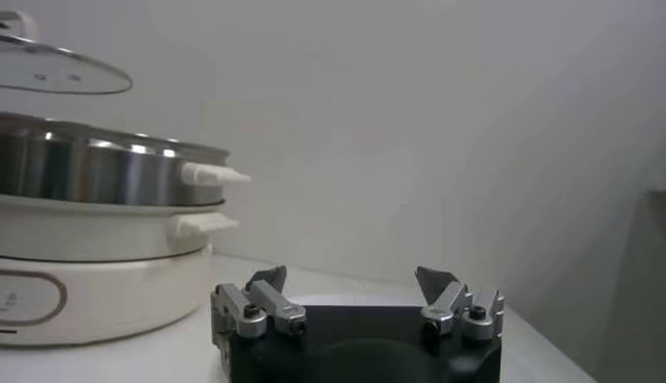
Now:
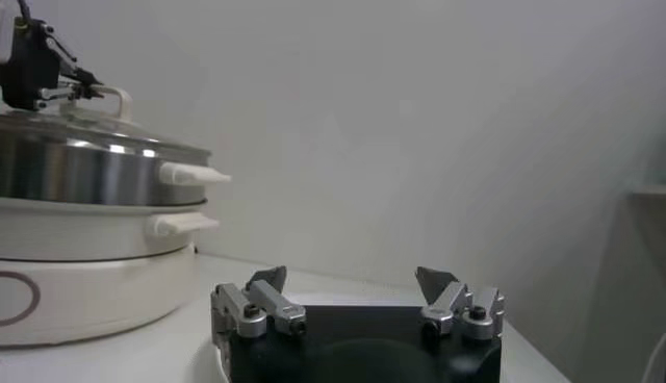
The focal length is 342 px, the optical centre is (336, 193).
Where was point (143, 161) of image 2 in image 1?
[163, 162]
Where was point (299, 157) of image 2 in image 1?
[313, 157]
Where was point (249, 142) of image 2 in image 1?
[263, 142]
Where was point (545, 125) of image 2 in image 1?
[563, 121]
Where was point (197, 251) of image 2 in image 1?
[214, 251]
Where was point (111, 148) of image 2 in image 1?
[133, 148]
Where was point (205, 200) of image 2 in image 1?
[223, 200]
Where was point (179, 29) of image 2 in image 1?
[192, 31]
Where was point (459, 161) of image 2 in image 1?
[475, 159]
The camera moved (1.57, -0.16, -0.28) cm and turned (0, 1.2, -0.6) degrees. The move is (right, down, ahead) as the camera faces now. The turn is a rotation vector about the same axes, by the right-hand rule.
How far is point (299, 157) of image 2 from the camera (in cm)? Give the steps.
Same point in image 1: (313, 157)
Lens distortion: small
With the camera's turn undone = (313, 157) rotated by (0, -1.2, 0.6) degrees = (306, 157)
Parallax in x = 306 - 299 = 7 px, too small to triangulate
Depth ≈ 73.4 cm
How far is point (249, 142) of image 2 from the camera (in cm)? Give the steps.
Same point in image 1: (263, 142)
Lens distortion: small
With the camera's turn undone = (263, 142) rotated by (0, -1.2, 0.6) degrees = (256, 141)
Parallax in x = 256 - 249 = 7 px, too small to triangulate
Depth ≈ 73.9 cm
